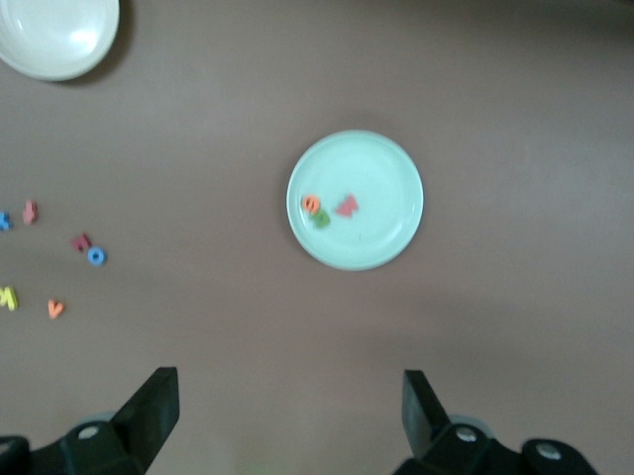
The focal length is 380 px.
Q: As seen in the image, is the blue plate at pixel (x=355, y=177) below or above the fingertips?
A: above
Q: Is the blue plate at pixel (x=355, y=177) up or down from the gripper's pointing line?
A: up
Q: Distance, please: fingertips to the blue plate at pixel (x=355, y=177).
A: 44.0 cm
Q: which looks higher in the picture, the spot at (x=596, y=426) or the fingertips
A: the fingertips
